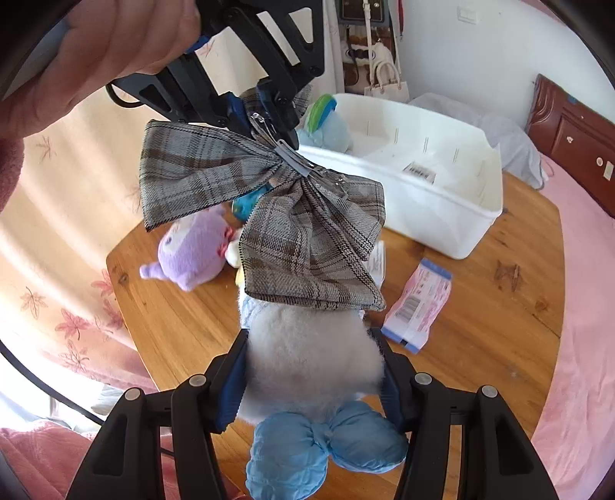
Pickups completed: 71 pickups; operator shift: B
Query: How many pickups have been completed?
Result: 71 pickups
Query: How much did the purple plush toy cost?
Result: Can't tell from the photo
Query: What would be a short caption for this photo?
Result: Gripper holding a bow above soft toys
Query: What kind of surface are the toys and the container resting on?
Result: A wooden tabletop
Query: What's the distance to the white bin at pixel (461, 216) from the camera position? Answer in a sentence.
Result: In this image, the depth of the white bin at pixel (461, 216) is roughly 18.6 centimetres.
